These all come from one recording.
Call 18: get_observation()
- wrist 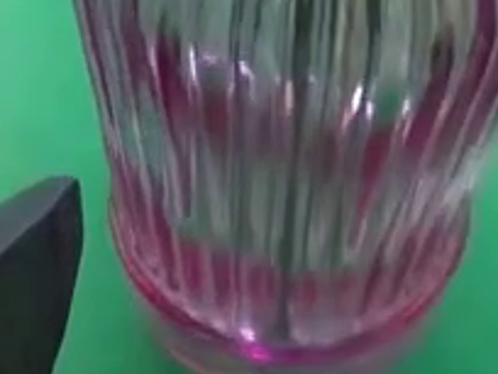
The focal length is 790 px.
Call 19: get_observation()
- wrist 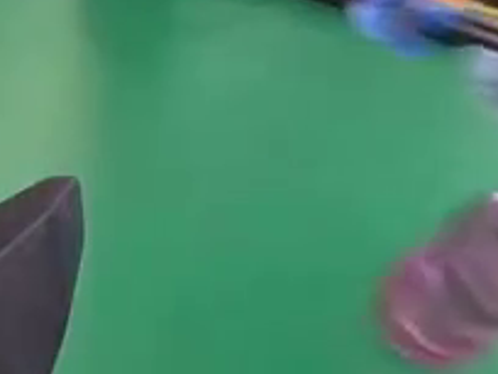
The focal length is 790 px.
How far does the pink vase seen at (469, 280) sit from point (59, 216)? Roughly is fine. about 31 cm
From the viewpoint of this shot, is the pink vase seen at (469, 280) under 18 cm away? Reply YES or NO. NO
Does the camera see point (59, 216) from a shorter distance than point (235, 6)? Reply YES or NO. YES
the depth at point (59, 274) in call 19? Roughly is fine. about 10 cm
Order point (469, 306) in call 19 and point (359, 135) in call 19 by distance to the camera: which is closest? point (469, 306) in call 19
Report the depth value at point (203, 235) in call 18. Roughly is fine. about 11 cm
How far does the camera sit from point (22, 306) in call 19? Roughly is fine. about 9 cm
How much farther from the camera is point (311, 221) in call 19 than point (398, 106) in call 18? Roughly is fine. 37 cm
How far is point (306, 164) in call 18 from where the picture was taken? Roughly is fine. about 9 cm
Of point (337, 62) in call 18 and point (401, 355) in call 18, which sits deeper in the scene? point (401, 355) in call 18
